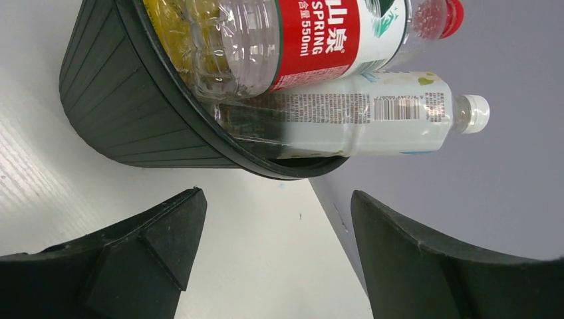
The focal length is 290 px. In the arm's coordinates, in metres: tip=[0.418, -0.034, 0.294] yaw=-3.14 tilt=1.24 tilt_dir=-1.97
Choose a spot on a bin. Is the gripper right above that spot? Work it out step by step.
Bin: pixel (138, 116)
Spot straight below the gripper: (105, 203)
Gap right in the image: about -0.037 m, after correcting for the viewing angle (in raw pixels, the point is right of the landing spot)
Gap up in the image: about 0.056 m
Image right, in the arm's axes = (cos(yaw), sin(yaw)) = (cos(-3.14), sin(-3.14)) = (-1.000, -0.002)
Image up, in the arm's axes = (-sin(yaw), cos(yaw)) = (0.002, -1.000)
Move = gap right * image right + gap up * image up = -0.037 * (-1.000, -0.002) + 0.056 * (0.002, -1.000) = (0.037, -0.056) m
Target = tip + move = (0.418, -0.034) + (0.037, -0.056) = (0.455, -0.090) m
Length of the move = sqrt(0.037^2 + (-0.056)^2) = 0.067 m
Lined up (within 0.02 m)? 0.067 >= 0.02, so no
